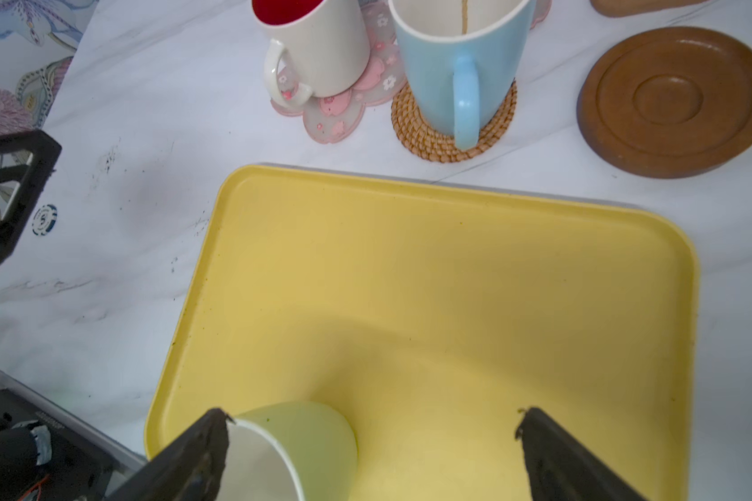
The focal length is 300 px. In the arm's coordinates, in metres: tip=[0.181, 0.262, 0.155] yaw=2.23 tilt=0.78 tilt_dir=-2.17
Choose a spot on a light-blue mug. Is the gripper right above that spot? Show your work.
Light-blue mug: pixel (461, 54)
Going straight down, the gripper lands at: (422, 375)
Gap right in the image ~ 0.040 m
Gap up in the image ~ 0.163 m
Image right, in the arm's axes = (cos(yaw), sin(yaw)) = (cos(2.23), sin(2.23)) = (-0.612, 0.790)
Image up, in the arm's axes = (-sin(yaw), cos(yaw)) = (-0.790, -0.612)
Move = gap right * image right + gap up * image up = 0.040 * (-0.612, 0.790) + 0.163 * (-0.790, -0.612) = (-0.153, -0.068) m
Goal = tip + move = (0.181, 0.262) + (-0.153, -0.068) = (0.028, 0.194) m
Length of the move = sqrt((-0.153)**2 + (-0.068)**2) = 0.167 m
Lined up (within 0.02 m)? 0.167 >= 0.02, so no
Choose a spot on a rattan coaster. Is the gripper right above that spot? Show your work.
Rattan coaster: pixel (422, 140)
Going straight down, the gripper lands at: (422, 375)
Gap right in the image ~ 0.009 m
Gap up in the image ~ 0.183 m
Image right, in the arm's axes = (cos(yaw), sin(yaw)) = (cos(2.23), sin(2.23)) = (-0.612, 0.790)
Image up, in the arm's axes = (-sin(yaw), cos(yaw)) = (-0.790, -0.612)
Move = gap right * image right + gap up * image up = 0.009 * (-0.612, 0.790) + 0.183 * (-0.790, -0.612) = (-0.150, -0.105) m
Goal = tip + move = (0.181, 0.262) + (-0.150, -0.105) = (0.031, 0.157) m
Length of the move = sqrt((-0.150)**2 + (-0.105)**2) = 0.183 m
Lined up (within 0.02 m)? 0.183 >= 0.02, so no
